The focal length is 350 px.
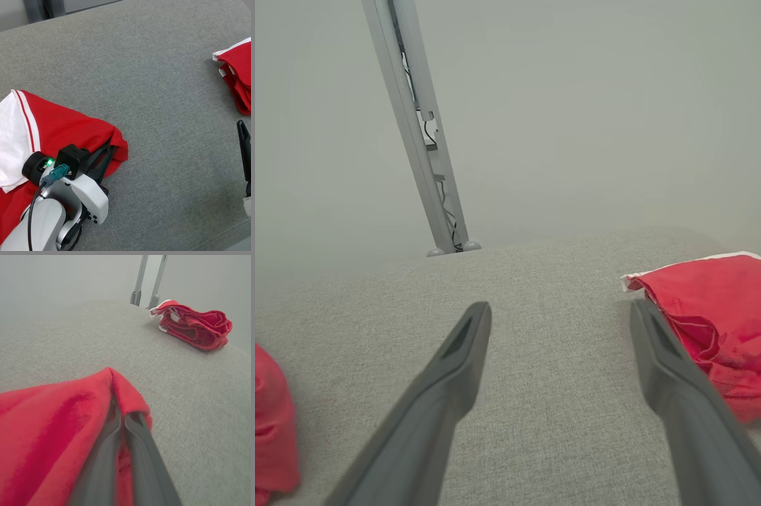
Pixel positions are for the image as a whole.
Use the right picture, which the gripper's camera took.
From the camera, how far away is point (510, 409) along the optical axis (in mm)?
227

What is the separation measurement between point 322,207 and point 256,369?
22.68 inches

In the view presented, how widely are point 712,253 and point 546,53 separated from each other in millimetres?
453

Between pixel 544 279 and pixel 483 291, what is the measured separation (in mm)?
65

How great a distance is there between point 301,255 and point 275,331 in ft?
1.518

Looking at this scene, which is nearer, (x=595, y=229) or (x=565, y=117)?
(x=565, y=117)

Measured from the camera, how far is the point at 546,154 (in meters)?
0.705

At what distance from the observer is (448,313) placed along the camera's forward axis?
1.094 feet

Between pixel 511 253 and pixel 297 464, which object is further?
pixel 511 253

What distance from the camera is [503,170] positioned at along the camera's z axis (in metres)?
0.718

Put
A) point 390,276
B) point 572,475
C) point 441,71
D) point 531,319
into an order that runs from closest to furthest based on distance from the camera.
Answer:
point 572,475, point 531,319, point 390,276, point 441,71

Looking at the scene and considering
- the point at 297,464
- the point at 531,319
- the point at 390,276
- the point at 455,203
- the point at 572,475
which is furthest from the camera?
the point at 455,203

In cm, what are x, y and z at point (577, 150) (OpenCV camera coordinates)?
(14.1, -20.6, 70.4)

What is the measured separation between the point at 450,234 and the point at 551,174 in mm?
254

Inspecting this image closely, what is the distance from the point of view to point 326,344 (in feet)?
1.039

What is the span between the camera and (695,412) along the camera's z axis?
64 millimetres

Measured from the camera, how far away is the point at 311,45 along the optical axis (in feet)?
1.992

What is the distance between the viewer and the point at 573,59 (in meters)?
0.630

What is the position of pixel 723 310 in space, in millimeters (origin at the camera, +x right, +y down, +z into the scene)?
(153, 40, 226)

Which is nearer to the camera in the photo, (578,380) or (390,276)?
(578,380)

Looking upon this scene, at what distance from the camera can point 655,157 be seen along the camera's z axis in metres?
0.715

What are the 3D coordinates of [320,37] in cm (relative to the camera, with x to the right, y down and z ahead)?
(-29.3, -33.8, 60.3)

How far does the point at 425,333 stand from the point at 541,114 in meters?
0.508
